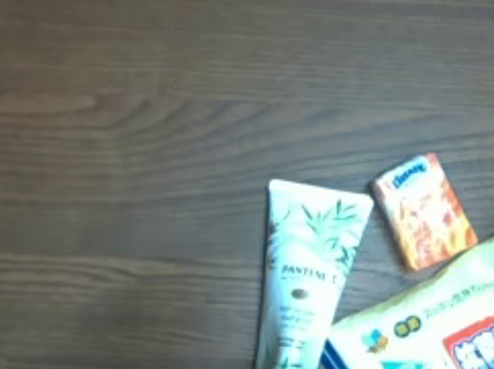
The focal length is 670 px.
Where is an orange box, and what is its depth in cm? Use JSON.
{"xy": [415, 194], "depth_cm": 48.3}
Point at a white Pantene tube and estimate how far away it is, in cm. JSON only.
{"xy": [315, 215], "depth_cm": 48.1}
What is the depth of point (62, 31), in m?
0.511
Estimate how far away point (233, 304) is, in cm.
48.6
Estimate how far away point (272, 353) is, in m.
0.451
